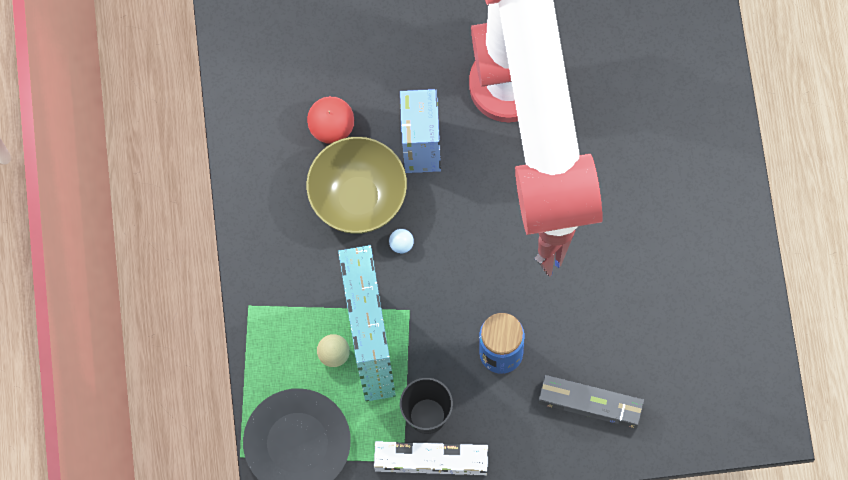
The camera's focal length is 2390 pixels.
Prompt: How far apart are the ball at (333, 350) and the bowl at (356, 185) in real space, point to point? In m, please. Format: JSON
Response: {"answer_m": 0.3}

Prompt: Find the depth of pixel (504, 107). In m, please. Format: JSON
Response: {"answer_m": 4.2}

Prompt: How far back from the lens is the ball at (333, 350)? In m, please. Format: JSON
Response: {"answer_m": 4.1}

Prompt: Please determine how far apart the box at (431, 458) and the cup at (426, 405) are. In m, please. Format: JSON
Response: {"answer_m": 0.1}

Prompt: How far away does the box at (431, 458) sit from the point where this was shot? In m, please. Format: JSON
Response: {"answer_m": 4.1}

Prompt: Guess how far pixel (499, 343) is from the lens. In m, please. Format: JSON
Response: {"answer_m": 4.0}

